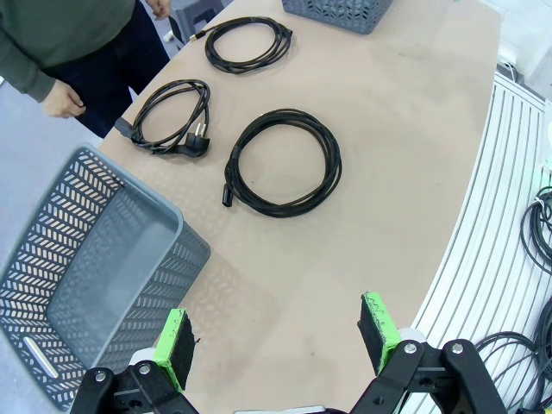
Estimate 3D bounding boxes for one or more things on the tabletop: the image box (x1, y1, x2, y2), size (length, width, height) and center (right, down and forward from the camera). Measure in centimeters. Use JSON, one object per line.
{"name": "black power cord", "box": [223, 109, 342, 218], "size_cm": [17.4, 15.9, 1.8], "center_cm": [1.5, -6.7, 44.7]}
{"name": "black power cord", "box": [115, 79, 210, 158], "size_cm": [18.3, 15.5, 3.1], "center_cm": [-16.6, -15.8, 49.1]}

